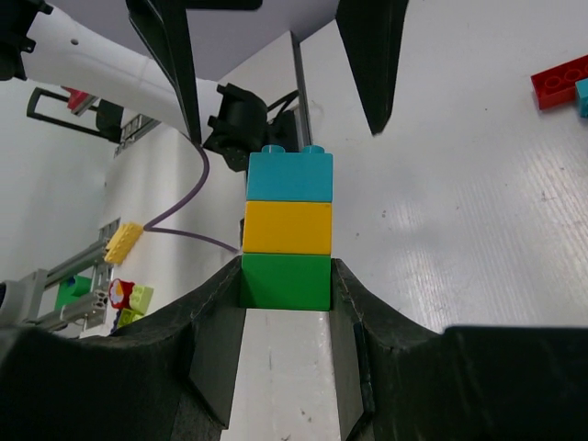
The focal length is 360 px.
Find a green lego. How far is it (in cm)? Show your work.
Location: (278, 280)
Edge pixels: (285, 308), (286, 254)
Span in the image = √((286 − 285)² + (308 − 254)²) = 54 px
Physical span ≈ 1.8 cm
Distance from the camera = focal length × physical span / span in the image = 360 × 1.8 / 54 = 12.0 cm
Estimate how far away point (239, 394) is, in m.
0.465
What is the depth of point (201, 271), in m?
0.599
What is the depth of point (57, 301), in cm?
85.7
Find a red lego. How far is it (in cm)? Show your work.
Location: (554, 84)
Edge pixels: (558, 66), (570, 101)
Span in the image = √((570 − 558)² + (101 − 66)²) = 37 px
Physical span ≈ 3.7 cm
Distance from the camera = focal length × physical span / span in the image = 360 × 3.7 / 37 = 36.0 cm
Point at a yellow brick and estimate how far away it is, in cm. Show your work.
Location: (278, 227)
Edge pixels: (245, 226), (331, 228)
Span in the image = √((331 − 245)² + (228 − 226)²) = 86 px
Physical span ≈ 3.1 cm
Distance from the camera = focal length × physical span / span in the image = 360 × 3.1 / 86 = 13.0 cm
